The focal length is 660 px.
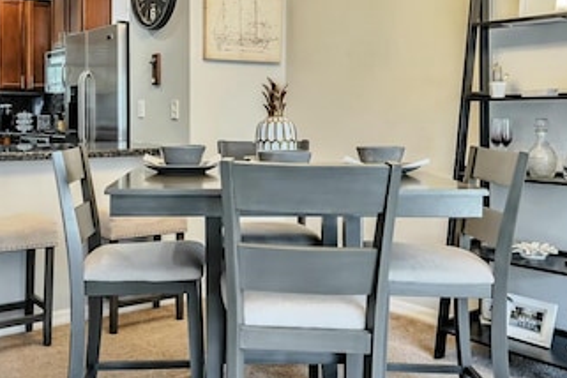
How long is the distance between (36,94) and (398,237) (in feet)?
16.1

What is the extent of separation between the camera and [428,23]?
3450 mm

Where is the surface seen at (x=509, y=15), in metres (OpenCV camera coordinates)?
(1.04, -0.81, 3.12)

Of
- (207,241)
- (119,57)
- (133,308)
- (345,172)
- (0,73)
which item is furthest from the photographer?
(0,73)

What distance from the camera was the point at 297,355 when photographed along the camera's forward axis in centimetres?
194

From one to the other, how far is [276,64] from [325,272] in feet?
9.10

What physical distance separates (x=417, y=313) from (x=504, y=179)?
1596 mm

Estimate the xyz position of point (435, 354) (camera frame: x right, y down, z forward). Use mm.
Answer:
(664, 727, 3097)

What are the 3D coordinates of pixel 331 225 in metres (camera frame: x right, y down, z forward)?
(0.16, 0.12, 2.38)

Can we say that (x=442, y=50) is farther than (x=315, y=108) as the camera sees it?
No

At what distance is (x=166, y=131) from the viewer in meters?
4.07

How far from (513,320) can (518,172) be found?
1111mm

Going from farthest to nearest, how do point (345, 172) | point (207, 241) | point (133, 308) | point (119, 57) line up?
point (119, 57)
point (133, 308)
point (207, 241)
point (345, 172)

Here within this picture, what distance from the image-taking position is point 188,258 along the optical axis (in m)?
2.15

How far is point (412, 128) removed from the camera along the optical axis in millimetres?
3581

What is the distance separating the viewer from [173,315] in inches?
139

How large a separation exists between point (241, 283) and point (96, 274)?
0.60 metres

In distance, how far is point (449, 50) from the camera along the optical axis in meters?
3.38

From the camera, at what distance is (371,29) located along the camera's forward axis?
3.72 m

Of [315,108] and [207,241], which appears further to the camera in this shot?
[315,108]

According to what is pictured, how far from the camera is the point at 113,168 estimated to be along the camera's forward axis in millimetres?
3508

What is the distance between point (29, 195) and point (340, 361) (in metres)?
1.97
